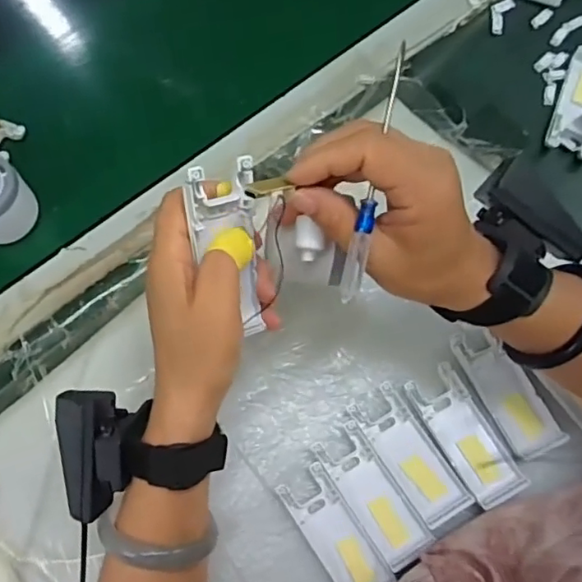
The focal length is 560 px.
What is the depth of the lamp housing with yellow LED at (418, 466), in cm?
41.6
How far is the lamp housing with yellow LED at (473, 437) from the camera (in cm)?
41.3
